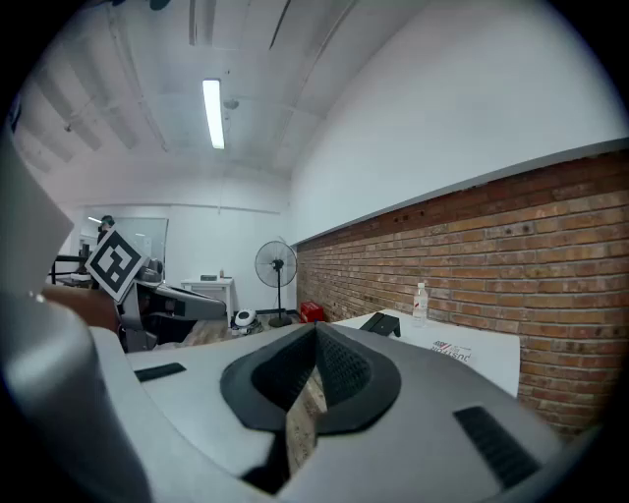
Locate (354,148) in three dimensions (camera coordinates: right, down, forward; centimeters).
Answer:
(35.0, -91.4, 115.9)

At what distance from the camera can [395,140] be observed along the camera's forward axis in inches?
29.68

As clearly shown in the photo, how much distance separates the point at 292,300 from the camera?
304.1 centimetres

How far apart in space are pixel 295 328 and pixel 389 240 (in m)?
1.074

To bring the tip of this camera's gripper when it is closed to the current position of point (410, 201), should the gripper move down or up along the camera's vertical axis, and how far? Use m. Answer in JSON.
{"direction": "up", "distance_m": 0.336}

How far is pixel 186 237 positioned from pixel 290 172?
273.2 centimetres

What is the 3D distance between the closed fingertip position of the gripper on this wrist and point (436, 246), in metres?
0.904

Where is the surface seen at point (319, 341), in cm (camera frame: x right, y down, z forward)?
(0.3, 6.7, 9.9)

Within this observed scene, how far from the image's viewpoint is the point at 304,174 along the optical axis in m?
2.423

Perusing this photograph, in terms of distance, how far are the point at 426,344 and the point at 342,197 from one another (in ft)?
4.125

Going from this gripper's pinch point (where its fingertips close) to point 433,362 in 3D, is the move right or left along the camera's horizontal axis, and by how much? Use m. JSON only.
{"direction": "right", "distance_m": 0.067}

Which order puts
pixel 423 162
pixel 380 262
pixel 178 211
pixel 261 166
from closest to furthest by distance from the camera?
pixel 423 162 → pixel 380 262 → pixel 178 211 → pixel 261 166

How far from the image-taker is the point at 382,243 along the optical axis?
42.15 inches

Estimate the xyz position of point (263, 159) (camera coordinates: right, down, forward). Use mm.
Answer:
(-1141, -2021, 2904)

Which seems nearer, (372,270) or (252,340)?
(252,340)

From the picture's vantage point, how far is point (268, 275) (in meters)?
2.735

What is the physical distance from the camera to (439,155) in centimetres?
52.3

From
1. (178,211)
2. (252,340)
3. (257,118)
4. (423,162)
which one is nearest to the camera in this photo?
(252,340)

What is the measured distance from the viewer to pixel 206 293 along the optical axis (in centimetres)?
219.6

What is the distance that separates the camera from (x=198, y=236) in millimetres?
2504

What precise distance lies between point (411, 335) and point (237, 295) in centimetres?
298.6

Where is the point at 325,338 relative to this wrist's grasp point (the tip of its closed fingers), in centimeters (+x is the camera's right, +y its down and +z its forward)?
(1.4, 0.8, -1.2)

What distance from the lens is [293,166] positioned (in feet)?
10.345

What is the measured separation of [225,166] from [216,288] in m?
2.610

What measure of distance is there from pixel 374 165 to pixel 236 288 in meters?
3.012

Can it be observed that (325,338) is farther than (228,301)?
No

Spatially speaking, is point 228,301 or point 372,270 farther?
point 228,301
